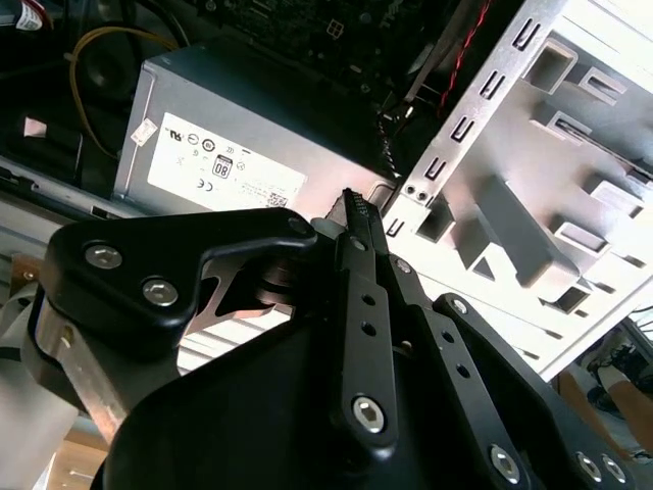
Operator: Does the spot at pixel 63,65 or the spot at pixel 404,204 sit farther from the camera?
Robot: the spot at pixel 63,65
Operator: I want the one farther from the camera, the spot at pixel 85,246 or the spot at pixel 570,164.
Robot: the spot at pixel 570,164
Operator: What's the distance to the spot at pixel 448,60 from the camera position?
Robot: 183 mm
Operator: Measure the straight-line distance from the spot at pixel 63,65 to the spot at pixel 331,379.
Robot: 371 mm
